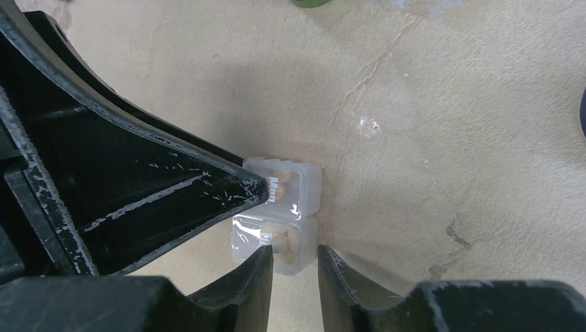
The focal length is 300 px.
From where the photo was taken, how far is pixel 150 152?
0.119 meters

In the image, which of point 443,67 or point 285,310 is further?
point 285,310

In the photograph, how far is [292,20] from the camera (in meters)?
0.166

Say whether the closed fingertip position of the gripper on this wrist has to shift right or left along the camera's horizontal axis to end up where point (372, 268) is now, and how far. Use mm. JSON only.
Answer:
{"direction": "right", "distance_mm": 41}

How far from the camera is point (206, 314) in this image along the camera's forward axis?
4.2 cm

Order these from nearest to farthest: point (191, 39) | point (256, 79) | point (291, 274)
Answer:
point (291, 274) → point (256, 79) → point (191, 39)

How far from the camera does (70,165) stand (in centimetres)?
10.5

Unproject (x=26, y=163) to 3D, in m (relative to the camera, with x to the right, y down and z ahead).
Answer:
(-0.084, -0.002, 0.092)

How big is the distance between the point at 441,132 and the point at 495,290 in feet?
0.372

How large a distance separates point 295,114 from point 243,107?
38mm

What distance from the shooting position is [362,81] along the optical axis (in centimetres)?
14.9

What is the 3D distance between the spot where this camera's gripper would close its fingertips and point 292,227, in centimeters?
0.8

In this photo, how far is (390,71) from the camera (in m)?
0.142

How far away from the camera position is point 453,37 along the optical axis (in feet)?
0.418

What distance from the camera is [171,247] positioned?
5.00 inches

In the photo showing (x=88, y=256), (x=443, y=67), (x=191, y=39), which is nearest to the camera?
(x=88, y=256)

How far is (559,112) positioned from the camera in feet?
0.367

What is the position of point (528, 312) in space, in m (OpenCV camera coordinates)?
(0.024, 0.015, 0.030)

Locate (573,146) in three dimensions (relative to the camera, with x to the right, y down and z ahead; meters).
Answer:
(0.103, -0.009, 0.111)

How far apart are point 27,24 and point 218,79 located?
10.9cm

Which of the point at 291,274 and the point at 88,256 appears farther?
the point at 291,274

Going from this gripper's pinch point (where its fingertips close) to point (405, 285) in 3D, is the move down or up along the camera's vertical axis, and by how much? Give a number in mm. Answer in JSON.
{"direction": "down", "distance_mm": 21}

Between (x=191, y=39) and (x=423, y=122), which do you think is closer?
(x=423, y=122)

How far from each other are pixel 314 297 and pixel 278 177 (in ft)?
0.252

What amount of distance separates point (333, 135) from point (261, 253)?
0.072 m

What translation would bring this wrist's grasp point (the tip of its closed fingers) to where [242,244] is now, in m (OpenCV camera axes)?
(-0.027, 0.004, 0.015)

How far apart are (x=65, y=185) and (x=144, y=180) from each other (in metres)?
0.025
